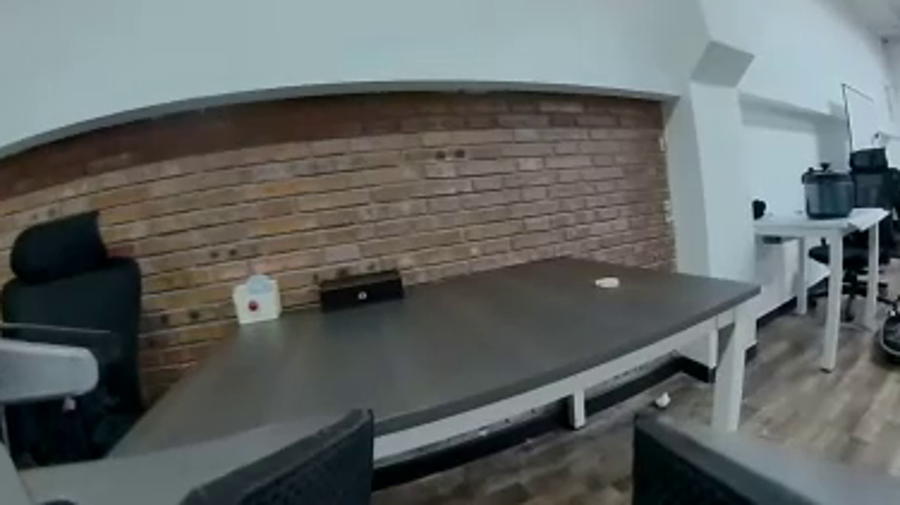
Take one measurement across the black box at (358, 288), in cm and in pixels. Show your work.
True size ≈ 24.9 cm
Edges: (319, 296), (401, 281)
Apparent size = √((401 - 319)² + (296 - 281)²) = 83 px
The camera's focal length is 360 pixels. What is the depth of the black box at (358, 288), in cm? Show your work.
Distance from the camera = focal length × true size / apparent size = 360 × 24.9 / 83 = 108.0 cm
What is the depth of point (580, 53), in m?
1.331
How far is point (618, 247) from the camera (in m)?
1.582
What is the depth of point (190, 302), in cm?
95.3
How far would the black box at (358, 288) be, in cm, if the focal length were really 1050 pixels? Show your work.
Distance from the camera = focal length × true size / apparent size = 1050 × 24.9 / 83 = 315.0 cm
